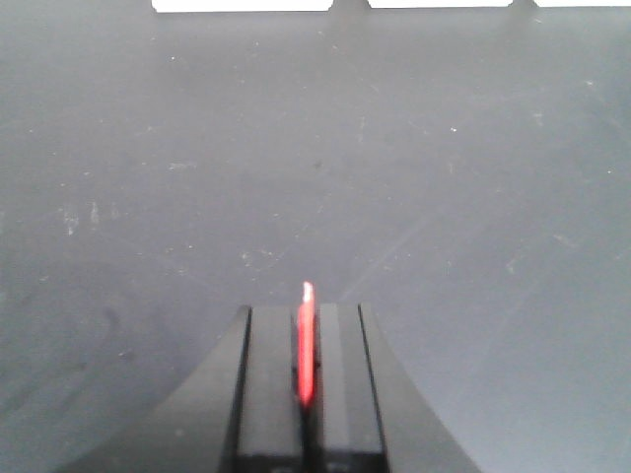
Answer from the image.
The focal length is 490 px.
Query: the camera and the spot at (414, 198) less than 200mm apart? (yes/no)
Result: No.
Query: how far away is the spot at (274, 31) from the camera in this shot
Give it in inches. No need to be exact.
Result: 14
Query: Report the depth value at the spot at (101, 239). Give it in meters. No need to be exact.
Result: 0.23
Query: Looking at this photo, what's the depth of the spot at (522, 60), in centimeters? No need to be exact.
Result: 37
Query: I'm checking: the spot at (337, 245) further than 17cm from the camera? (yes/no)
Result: Yes.
